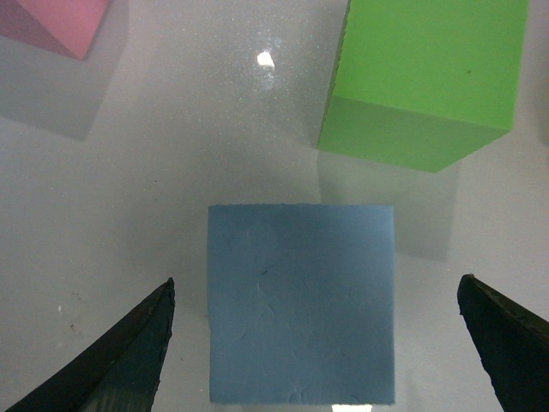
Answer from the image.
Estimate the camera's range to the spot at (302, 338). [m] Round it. 0.10
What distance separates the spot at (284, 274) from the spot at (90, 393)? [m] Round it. 0.06
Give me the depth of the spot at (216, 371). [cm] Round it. 10
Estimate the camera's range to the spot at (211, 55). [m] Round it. 0.19
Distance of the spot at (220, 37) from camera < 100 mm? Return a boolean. false
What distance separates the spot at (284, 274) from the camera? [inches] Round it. 4
